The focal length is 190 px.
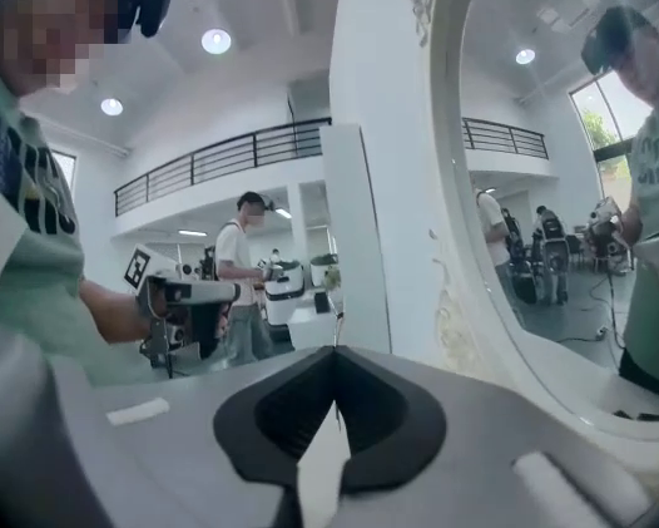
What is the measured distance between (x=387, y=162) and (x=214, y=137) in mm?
4118

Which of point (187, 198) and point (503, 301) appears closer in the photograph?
point (503, 301)

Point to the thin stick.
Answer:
[337, 326]

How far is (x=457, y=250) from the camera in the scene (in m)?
0.281

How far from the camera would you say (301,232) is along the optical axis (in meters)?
3.093

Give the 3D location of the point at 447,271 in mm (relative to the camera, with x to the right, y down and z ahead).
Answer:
(229, 17, 330)

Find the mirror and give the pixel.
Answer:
[563, 183]

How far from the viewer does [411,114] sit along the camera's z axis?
13.72 inches

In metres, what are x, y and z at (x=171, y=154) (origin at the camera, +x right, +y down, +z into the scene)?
(-3.510, -2.323, 3.069)

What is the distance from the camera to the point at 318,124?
3.026m

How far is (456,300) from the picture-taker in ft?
1.015

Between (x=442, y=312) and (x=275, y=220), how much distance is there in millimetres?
4363

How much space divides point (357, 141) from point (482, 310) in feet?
3.594

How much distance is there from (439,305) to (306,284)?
2342mm

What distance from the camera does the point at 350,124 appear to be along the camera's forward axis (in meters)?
0.978

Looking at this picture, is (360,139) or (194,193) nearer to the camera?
(360,139)

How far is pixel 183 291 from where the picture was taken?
212 millimetres

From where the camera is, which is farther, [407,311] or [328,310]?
[328,310]

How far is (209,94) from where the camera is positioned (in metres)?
2.836
